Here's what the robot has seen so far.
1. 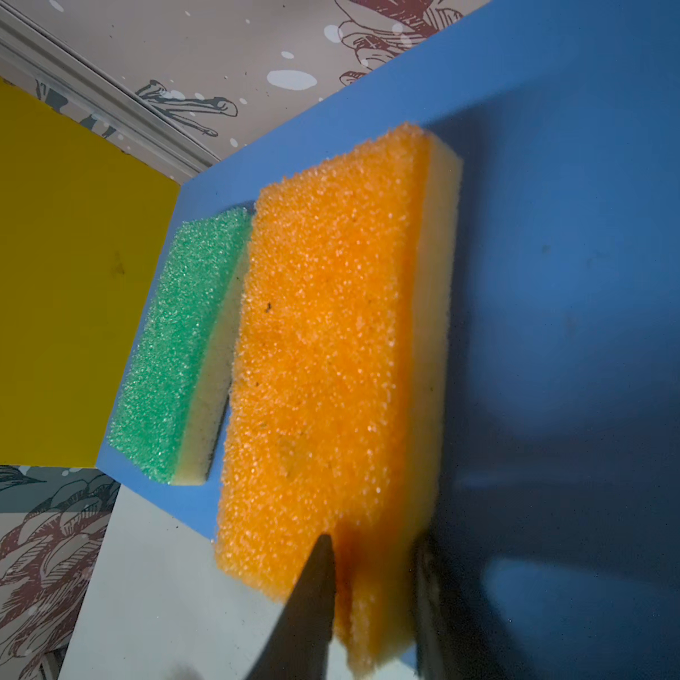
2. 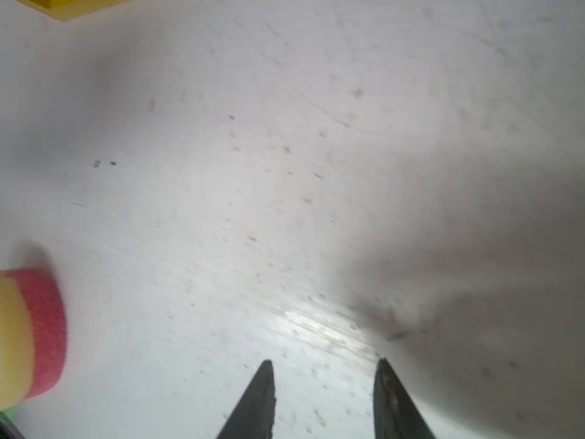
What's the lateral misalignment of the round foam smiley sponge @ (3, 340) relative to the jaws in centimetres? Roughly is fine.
left 22 centimetres

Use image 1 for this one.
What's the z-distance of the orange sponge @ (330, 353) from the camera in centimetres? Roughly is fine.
about 11 centimetres

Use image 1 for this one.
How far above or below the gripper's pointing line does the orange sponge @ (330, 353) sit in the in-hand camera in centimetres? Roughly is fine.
up 4 centimetres

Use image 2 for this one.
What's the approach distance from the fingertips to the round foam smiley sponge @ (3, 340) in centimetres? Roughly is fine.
about 8 centimetres

